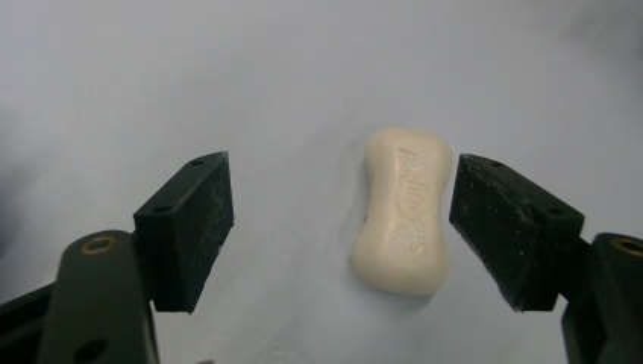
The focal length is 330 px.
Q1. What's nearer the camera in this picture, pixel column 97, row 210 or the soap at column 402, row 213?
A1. I'd say the soap at column 402, row 213.

